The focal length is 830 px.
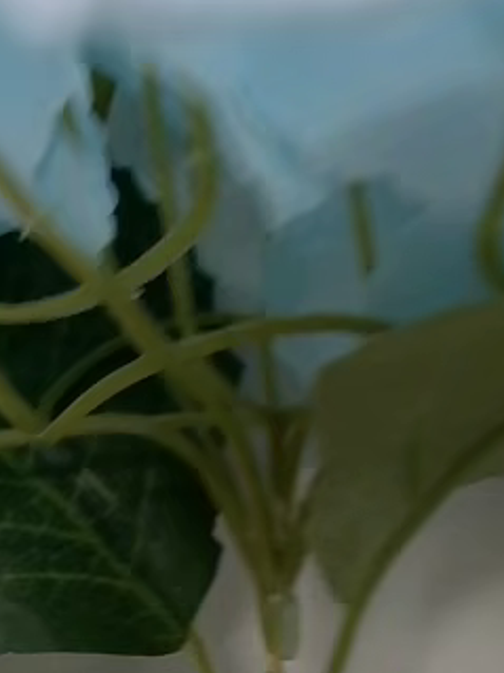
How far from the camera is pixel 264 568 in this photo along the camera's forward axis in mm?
115

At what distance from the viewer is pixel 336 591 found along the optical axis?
11.6 centimetres

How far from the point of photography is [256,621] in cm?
11.6

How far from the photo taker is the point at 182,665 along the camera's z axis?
115mm

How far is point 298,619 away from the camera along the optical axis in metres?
0.116

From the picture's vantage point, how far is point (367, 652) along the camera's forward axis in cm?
11.5
